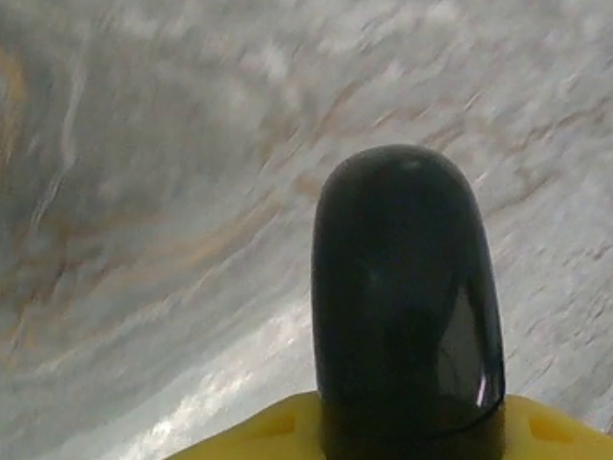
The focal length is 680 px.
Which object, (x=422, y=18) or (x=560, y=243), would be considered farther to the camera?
(x=560, y=243)

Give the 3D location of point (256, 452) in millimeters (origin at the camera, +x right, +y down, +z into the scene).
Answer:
(-5, 23, 74)

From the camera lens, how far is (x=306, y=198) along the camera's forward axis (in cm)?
15.9

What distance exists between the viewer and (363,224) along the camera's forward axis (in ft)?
0.235

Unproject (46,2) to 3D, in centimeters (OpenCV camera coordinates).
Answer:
(-4.6, -4.0, 12.5)

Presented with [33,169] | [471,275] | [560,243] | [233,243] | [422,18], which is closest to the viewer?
[471,275]

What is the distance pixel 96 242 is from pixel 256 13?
59 mm

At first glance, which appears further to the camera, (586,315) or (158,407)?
(586,315)

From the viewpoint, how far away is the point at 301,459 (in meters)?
0.072

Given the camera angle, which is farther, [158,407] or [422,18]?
[422,18]

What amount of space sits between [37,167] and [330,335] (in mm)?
77

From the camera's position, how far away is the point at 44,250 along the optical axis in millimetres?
127

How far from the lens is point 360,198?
74 mm

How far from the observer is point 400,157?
78 millimetres

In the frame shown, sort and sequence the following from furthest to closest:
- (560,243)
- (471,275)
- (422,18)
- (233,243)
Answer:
(560,243)
(422,18)
(233,243)
(471,275)

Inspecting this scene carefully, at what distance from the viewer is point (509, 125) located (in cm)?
20.3

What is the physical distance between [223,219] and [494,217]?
0.090m

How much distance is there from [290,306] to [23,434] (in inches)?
2.28

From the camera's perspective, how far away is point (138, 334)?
13.8 cm

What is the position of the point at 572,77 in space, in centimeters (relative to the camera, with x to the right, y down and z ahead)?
(9.1, -5.3, 22.3)

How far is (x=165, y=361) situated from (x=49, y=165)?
0.044 metres

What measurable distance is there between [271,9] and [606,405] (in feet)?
0.616

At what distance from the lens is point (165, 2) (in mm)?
137
